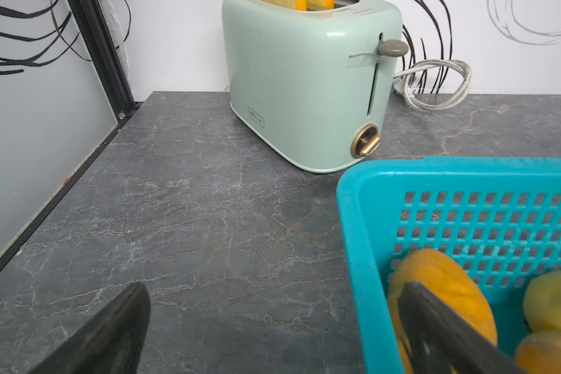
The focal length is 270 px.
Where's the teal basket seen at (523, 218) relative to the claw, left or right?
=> right
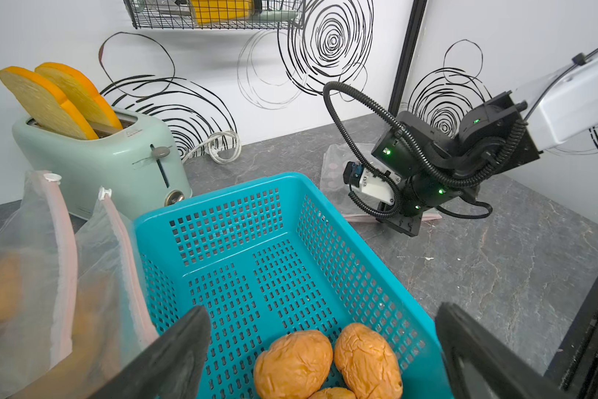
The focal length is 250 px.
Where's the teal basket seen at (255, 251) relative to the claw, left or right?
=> left
